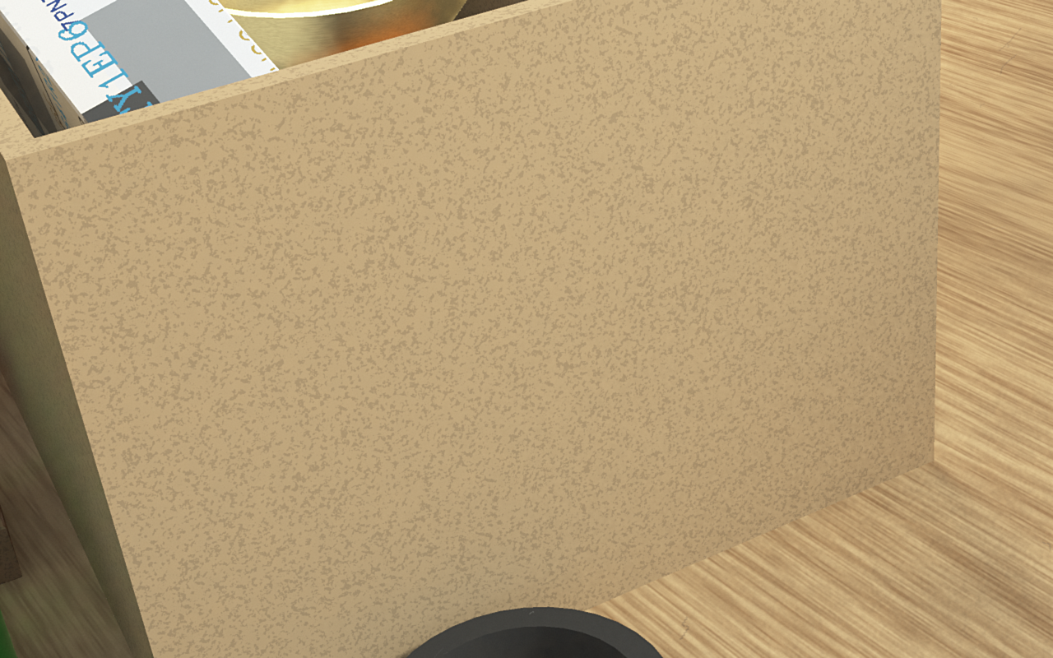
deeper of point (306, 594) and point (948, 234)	point (948, 234)
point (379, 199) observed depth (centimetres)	47.2
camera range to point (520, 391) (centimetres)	52.5
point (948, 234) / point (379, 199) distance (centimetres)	39.7
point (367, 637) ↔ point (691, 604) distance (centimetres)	11.6
